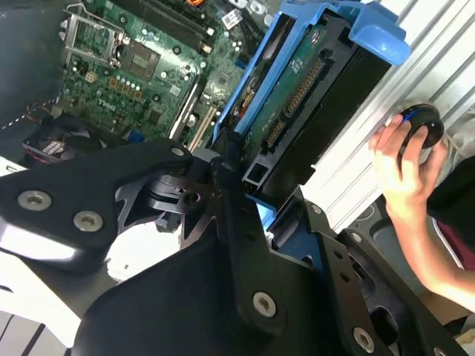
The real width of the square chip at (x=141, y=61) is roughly 0.041 metres.
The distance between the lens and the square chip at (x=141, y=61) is 0.396 metres.
